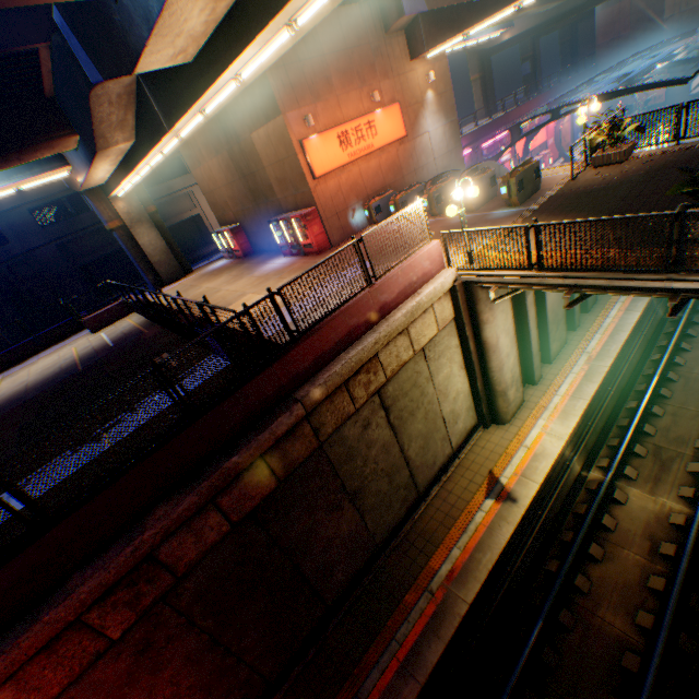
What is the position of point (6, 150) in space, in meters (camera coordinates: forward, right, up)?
(12.03, -11.82, 6.86)

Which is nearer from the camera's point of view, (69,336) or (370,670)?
(370,670)

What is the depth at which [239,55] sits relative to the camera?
278 inches

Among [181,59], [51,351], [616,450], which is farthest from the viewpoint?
[51,351]

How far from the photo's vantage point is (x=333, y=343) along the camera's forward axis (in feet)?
26.6

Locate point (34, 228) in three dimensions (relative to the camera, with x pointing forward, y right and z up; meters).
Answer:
(28.06, -25.30, 9.69)

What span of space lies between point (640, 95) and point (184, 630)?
203 feet

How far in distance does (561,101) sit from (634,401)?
3019cm

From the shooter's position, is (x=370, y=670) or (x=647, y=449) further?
(x=647, y=449)

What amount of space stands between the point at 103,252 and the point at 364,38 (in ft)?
91.8

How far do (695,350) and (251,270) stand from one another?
67.8 ft

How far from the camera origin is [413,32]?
17406 millimetres

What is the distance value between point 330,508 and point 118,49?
11.3 metres

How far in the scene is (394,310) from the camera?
9172mm

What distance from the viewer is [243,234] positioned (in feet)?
75.5

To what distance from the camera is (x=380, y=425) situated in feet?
31.0

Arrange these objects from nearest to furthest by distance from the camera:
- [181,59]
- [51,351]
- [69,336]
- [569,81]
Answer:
[181,59] → [51,351] → [69,336] → [569,81]

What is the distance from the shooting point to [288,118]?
14656mm

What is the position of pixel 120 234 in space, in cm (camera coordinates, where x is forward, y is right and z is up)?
(2288, -1498, 754)

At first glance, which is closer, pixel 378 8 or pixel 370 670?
pixel 370 670

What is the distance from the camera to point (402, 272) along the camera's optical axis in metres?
9.16

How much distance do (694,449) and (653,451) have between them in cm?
103

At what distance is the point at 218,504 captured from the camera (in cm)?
671
